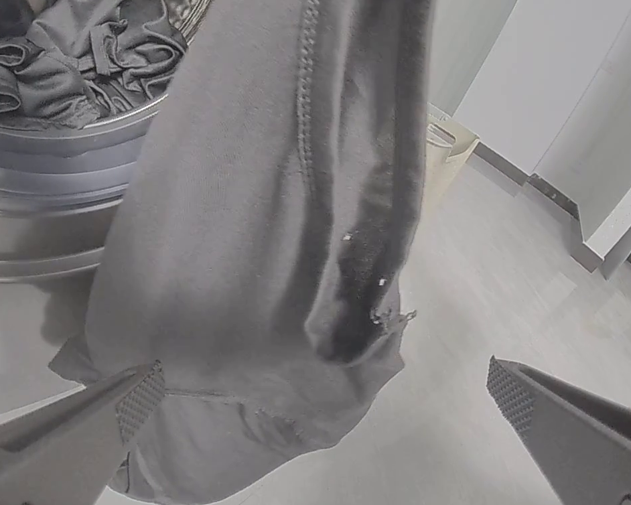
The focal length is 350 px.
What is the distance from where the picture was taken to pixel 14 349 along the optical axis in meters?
0.260

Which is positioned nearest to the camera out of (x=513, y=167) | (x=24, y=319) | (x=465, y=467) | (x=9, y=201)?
(x=9, y=201)

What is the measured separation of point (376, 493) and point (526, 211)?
5.934 ft

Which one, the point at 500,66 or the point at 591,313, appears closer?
the point at 591,313

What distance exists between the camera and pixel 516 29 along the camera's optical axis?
1771mm

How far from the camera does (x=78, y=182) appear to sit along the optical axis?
213 mm

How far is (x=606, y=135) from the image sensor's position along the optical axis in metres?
1.797

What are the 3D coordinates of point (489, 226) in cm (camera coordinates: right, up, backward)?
(72.8, 9.0, -135.9)

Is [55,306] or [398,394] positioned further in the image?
[398,394]

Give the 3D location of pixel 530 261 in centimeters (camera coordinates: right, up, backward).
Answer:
(86.2, -6.2, -127.6)

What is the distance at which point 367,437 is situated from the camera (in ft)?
1.701

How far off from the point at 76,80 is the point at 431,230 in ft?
3.504

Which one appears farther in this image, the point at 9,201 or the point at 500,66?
the point at 500,66

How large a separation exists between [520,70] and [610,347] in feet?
5.886

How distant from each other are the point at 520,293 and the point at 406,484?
2.660 ft

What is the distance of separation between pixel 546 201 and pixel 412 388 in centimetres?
220.6

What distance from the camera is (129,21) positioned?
28.9cm

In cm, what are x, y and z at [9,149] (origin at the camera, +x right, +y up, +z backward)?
(-22.8, 6.6, -19.9)

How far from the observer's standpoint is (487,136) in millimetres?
2178

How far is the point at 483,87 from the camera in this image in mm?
2059

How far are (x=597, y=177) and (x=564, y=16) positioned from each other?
3.547 feet

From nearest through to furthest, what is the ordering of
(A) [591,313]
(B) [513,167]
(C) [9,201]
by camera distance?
(C) [9,201] < (A) [591,313] < (B) [513,167]

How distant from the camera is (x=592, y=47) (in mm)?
1560
